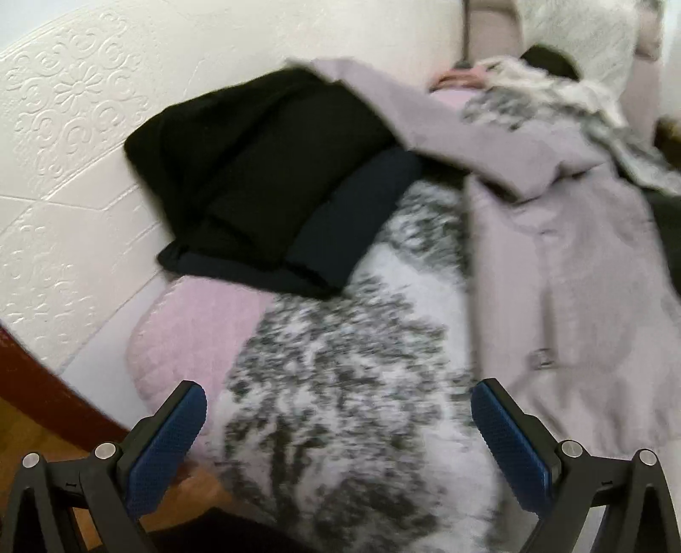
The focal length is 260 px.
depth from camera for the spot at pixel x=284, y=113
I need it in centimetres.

21.4 centimetres

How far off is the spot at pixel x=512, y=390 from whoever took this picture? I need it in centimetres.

14.7 centimetres

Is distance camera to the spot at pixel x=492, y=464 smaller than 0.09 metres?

No

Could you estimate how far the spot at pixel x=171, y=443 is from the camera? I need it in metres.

0.065 metres

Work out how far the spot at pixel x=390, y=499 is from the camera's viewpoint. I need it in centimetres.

12.3 centimetres

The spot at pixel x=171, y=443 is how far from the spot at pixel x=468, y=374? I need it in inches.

7.0 inches

